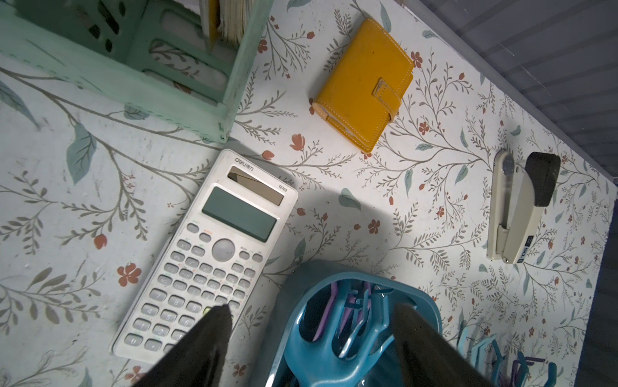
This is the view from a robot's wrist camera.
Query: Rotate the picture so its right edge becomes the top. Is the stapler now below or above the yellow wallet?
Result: above
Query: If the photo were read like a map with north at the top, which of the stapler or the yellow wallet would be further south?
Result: the stapler
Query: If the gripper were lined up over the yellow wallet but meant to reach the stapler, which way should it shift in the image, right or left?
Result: right
